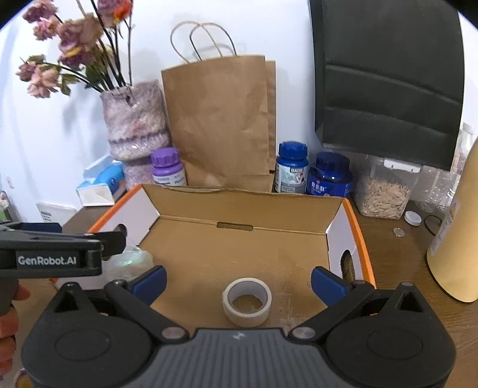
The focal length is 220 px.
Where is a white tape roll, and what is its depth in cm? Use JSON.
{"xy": [246, 286], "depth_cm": 23.5}
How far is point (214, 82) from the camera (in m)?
0.32
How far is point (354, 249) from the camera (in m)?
0.22
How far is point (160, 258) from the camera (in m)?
0.30
